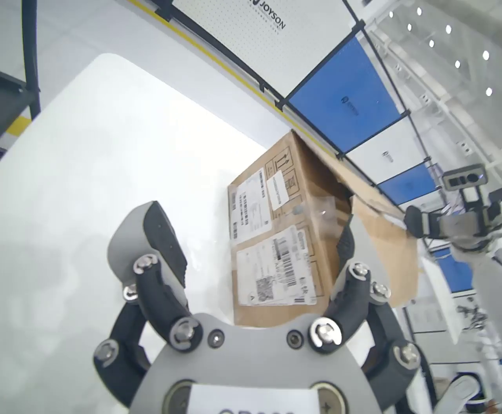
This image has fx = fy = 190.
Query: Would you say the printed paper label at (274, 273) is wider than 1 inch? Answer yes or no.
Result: yes
